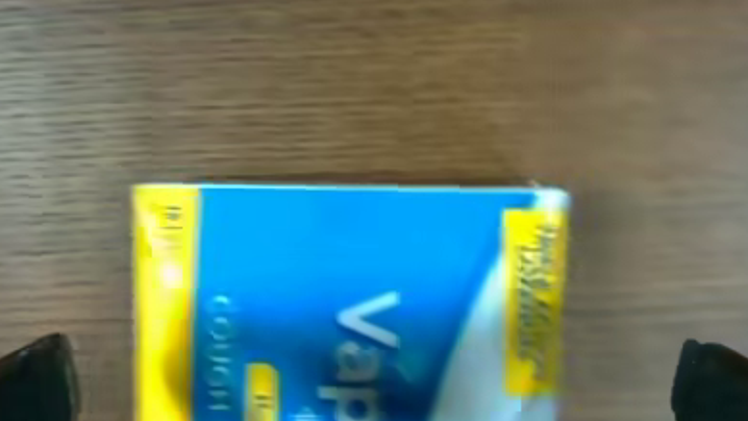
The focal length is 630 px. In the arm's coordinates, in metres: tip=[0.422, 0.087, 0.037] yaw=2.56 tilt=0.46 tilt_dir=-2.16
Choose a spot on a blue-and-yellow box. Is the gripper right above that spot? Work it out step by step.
Blue-and-yellow box: pixel (350, 306)
Where the gripper would land: (390, 335)
Error right in the picture ≈ -0.007 m
Error up in the picture ≈ 0.006 m
Picture right, in the arm's axes = (cos(yaw), sin(yaw)) = (cos(2.56), sin(2.56)) = (-0.836, 0.549)
Picture up, in the arm's axes = (-sin(yaw), cos(yaw)) = (-0.549, -0.836)
Move = error right × picture right + error up × picture up = -0.007 × (-0.836, 0.549) + 0.006 × (-0.549, -0.836) = (0.003, -0.009) m
New position = tip + move = (0.422, 0.087) + (0.003, -0.009) = (0.425, 0.078) m
Distance to move = √(0.003² + (-0.009)²) = 0.009 m
Lined up (within 0.02 m)? 0.009 < 0.02, so yes
